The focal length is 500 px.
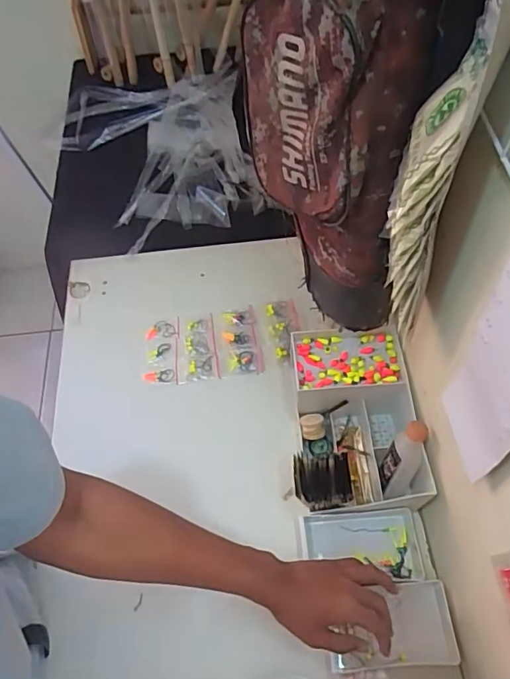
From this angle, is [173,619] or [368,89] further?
[173,619]

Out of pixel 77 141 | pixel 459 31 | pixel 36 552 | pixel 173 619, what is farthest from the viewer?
pixel 77 141

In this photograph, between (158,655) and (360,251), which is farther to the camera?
(158,655)

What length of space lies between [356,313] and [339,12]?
35.5 cm

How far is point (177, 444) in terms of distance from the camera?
73.8 cm

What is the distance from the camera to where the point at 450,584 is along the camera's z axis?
56.9cm

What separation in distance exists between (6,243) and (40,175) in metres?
0.298

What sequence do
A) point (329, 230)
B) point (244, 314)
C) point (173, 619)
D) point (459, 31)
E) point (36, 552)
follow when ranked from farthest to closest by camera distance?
point (244, 314) > point (173, 619) > point (329, 230) > point (459, 31) > point (36, 552)

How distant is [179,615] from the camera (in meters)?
0.623

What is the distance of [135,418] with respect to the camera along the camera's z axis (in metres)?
0.766

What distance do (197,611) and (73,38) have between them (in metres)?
1.153

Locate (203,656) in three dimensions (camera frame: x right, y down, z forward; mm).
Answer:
(-62, 380, 605)

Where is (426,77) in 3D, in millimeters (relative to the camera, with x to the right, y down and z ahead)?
(141, -215, 414)

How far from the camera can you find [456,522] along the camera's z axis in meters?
0.550

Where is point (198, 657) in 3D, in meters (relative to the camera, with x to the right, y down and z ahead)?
(-0.068, 0.382, 0.605)

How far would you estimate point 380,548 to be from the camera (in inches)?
24.90

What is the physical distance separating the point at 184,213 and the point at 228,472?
0.479 meters

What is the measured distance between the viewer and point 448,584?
57.3cm

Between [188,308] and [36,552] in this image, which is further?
[188,308]

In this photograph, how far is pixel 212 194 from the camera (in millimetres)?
903

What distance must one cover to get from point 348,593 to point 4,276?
151.2 cm

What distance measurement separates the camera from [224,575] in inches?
18.45

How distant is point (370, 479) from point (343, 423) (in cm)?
8.8
